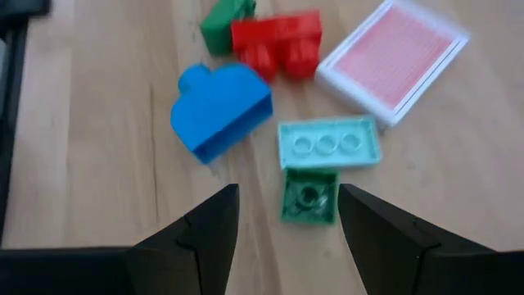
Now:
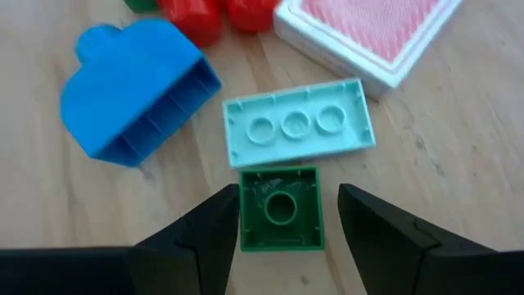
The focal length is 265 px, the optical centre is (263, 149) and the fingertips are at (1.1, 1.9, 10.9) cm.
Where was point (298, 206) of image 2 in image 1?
[320, 196]
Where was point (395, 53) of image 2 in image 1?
[396, 102]
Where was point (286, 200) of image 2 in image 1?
[313, 191]
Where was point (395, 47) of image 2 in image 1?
[397, 97]
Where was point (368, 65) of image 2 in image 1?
[377, 108]
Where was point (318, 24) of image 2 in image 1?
[345, 79]
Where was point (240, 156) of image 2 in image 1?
[287, 161]
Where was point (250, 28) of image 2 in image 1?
[298, 77]
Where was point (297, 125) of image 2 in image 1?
[327, 145]
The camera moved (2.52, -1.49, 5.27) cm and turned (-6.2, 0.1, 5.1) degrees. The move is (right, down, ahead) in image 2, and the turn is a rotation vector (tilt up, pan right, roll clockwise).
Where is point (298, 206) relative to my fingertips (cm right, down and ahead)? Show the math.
In image 1: (320, 196)
Lens distortion: small
Without the rotation = (320, 196) rotated by (6.2, -0.1, -5.1) degrees = (321, 162)
Disparity in y = 162 - 206 = -44 px
Pixels from centre = 162 - 149 = 13 px
Depth = (focal length * move down - pixels from centre * move ahead) / disparity = (265 * (-1.49) - 13 * 5.27) / (-44) = (-394.85 - 68.51) / (-44) = -463.36 / (-44) = 10.5 cm
Right of the camera = (x - centre x) * depth / focal length = (298 - 263) * 10.5 / 265 = 1.4 cm
Down from the camera = (y - centre y) * depth / focal length = (206 - 149) * 10.5 / 265 = 2.3 cm
From the fingertips = (right, down, depth) - fingertips = (1.4, 2.3, 10.5) - (1.1, 1.9, 10.9) = (0.3, 0.4, -0.4) cm
Is that point where the fingertips would close? yes
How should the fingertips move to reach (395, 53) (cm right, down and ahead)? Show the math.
In image 1: (396, 102)
Lens distortion: small
Without the rotation = (396, 102) rotated by (6.2, -0.1, -5.1) degrees = (393, 60)
Disparity in y = 60 - 53 = 7 px, too small to triangulate
Depth by eye ≈ 11.3 cm
Right of the camera = (x - centre x) * depth / focal length = (395 - 263) * 11.3 / 265 = 5.6 cm
Down from the camera = (y - centre y) * depth / focal length = (53 - 149) * 11.3 / 265 = -4.1 cm
From the fingertips = (right, down, depth) - fingertips = (5.6, -4.1, 11.3) - (1.1, 1.9, 10.9) = (4.5, -6.0, 0.4) cm
Is that point where the fingertips would close? no
